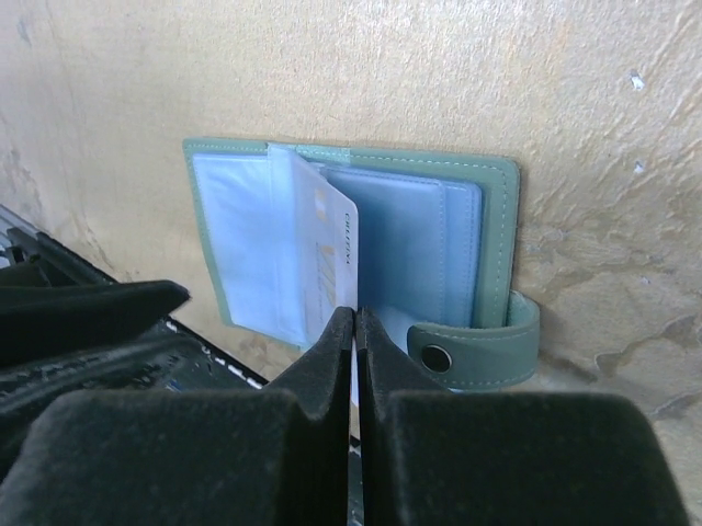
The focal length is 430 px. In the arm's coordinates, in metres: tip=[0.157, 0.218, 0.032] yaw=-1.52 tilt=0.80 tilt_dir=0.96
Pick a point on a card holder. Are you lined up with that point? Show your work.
Card holder: pixel (486, 353)
Going straight down, the gripper lands at: (384, 295)
Gap right in the image ≈ 0.046 m
Gap up in the image ≈ 0.004 m
Image right, in the arm's axes = (cos(yaw), sin(yaw)) = (cos(-1.52), sin(-1.52)) = (0.051, -0.999)
Image up, in the arm's axes = (-sin(yaw), cos(yaw)) = (0.999, 0.051)
Move = gap right × image right + gap up × image up = 0.046 × (0.051, -0.999) + 0.004 × (0.999, 0.051) = (0.006, -0.046) m
New position = tip + move = (0.157, 0.218) + (0.006, -0.046) = (0.163, 0.172) m
Length of the move = √(0.006² + (-0.046)²) = 0.046 m
Lined up (within 0.02 m)? 0.046 ≥ 0.02, so no
